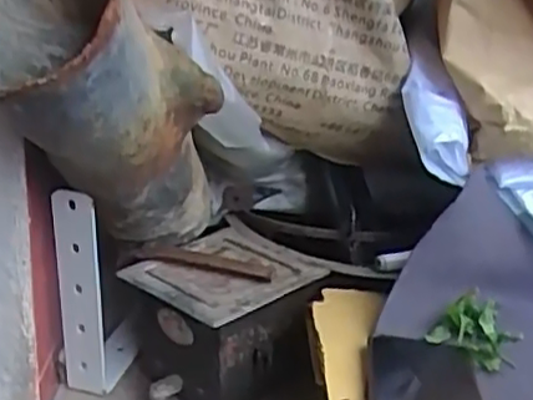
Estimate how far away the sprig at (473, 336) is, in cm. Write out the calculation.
Endpoints: (433, 326), (514, 366)
Real size ≈ 7.4 cm
Apparent size = √((514 - 433)² + (366 - 326)²) = 90 px
Focal length ≈ 750 px
Distance from the camera = focal length · real size / apparent size = 750 · 7.4 / 90 = 61.7 cm
